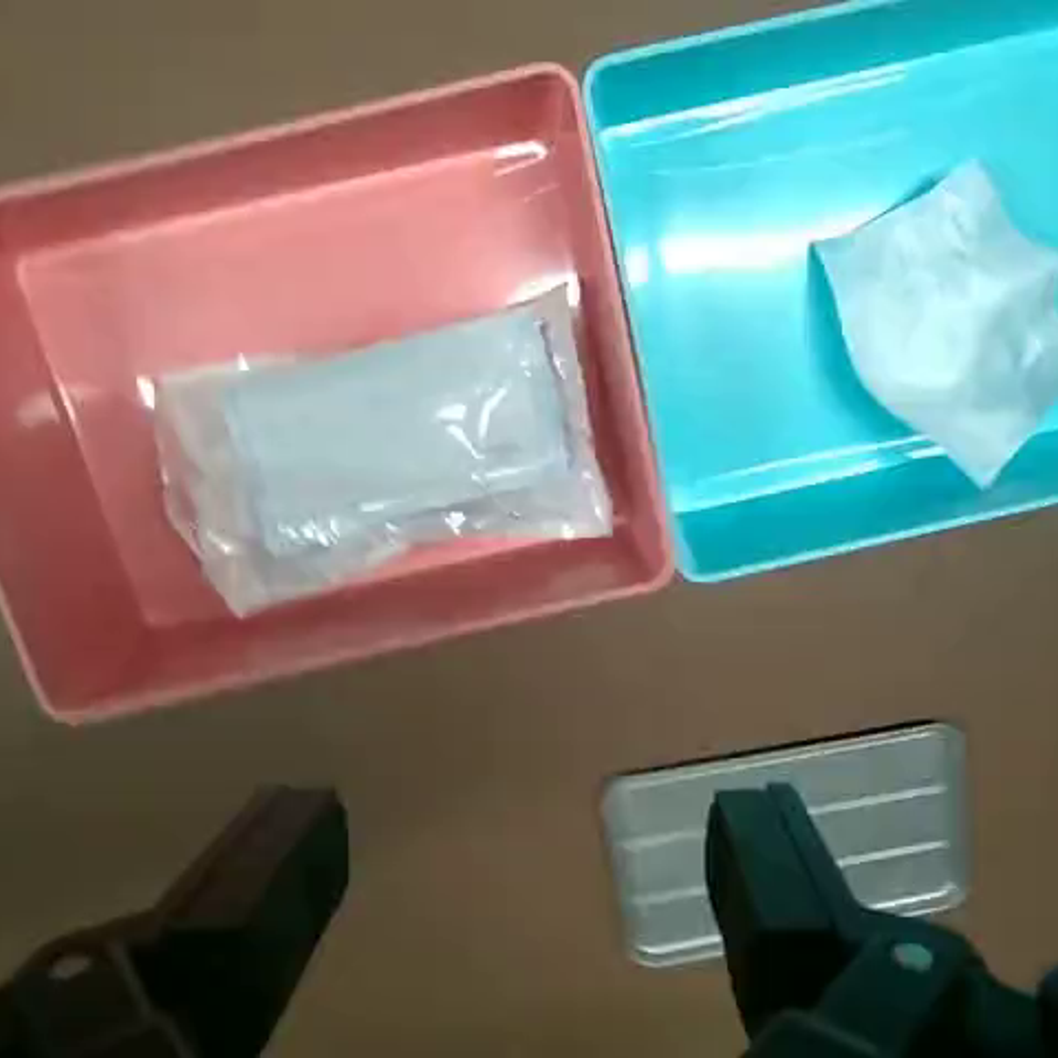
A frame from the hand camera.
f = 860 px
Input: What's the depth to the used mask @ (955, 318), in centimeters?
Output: About 47.3 cm.
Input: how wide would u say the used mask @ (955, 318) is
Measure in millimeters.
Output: Maybe 121 mm.
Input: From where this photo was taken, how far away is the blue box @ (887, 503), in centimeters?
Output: Depth: 46.7 cm.
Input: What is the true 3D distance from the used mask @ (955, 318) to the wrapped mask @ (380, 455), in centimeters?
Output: Looks like 32.7 cm.
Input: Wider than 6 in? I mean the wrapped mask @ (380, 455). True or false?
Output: false
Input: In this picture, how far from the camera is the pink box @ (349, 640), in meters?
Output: 0.435 m or so.
